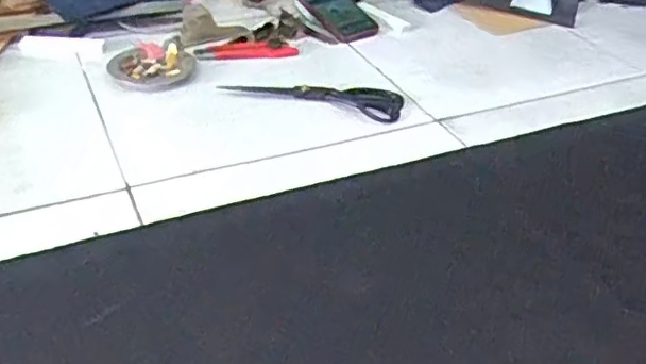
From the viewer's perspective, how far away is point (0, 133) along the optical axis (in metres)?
0.725

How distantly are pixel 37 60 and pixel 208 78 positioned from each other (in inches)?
9.39

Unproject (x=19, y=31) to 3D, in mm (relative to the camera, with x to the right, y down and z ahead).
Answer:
(-440, -218, 920)

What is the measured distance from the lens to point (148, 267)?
0.554m

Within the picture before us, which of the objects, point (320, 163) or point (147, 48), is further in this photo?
point (147, 48)

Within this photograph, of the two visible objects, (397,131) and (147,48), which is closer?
(397,131)

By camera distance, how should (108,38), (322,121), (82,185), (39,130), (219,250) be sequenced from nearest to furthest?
(219,250) → (82,185) → (39,130) → (322,121) → (108,38)

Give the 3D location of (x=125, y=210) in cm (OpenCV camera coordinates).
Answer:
(-19.9, 2.8, 64.2)

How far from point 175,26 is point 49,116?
27.4 centimetres

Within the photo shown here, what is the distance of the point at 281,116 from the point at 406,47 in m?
0.298

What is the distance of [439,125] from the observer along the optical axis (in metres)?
0.804

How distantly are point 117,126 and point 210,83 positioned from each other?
0.440 feet

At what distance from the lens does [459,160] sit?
76.6cm

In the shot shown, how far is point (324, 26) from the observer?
3.379 feet

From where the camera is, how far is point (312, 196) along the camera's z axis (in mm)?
676

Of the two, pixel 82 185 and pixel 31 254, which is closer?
pixel 31 254

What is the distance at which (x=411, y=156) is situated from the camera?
2.604 feet

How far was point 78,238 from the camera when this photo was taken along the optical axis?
611 millimetres

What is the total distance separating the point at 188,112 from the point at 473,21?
525mm

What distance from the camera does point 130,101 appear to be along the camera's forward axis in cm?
82.0

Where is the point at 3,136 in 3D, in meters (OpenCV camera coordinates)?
(-0.363, -0.051, 0.720)

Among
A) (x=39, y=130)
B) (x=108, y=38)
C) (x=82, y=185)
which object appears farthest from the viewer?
(x=108, y=38)

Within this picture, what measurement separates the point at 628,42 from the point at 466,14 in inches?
11.50
